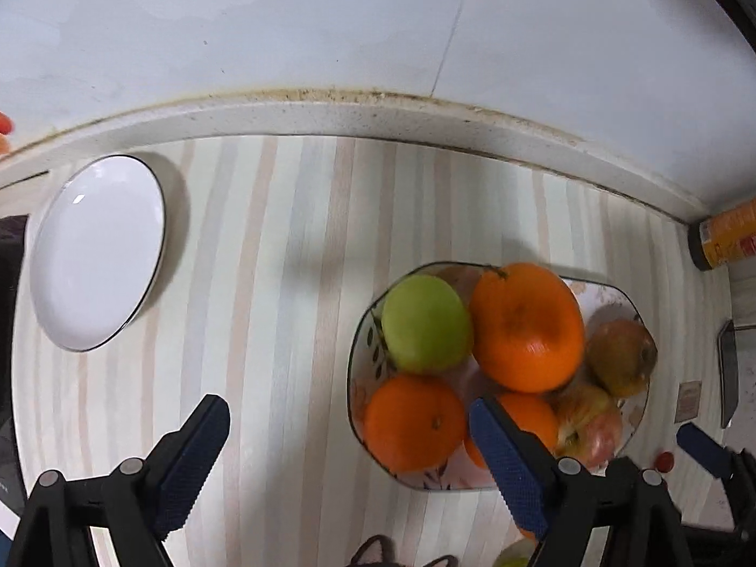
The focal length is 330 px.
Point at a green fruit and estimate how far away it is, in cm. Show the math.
Pixel: (427, 328)
Edges: (409, 276), (442, 370)
Size in pixels = √((442 - 409)² + (370 - 276)²) = 100 px
Real size ≈ 5.5 cm
Distance = focal length × real size / size in pixels = 330 × 5.5 / 100 = 18.1 cm
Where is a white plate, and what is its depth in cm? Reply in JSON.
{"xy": [96, 256], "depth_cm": 23.0}
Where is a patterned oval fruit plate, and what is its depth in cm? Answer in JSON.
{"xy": [601, 302], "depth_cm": 21.5}
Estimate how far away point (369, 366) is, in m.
0.21
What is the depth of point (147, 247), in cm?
22.1
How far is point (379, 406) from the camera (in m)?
0.18
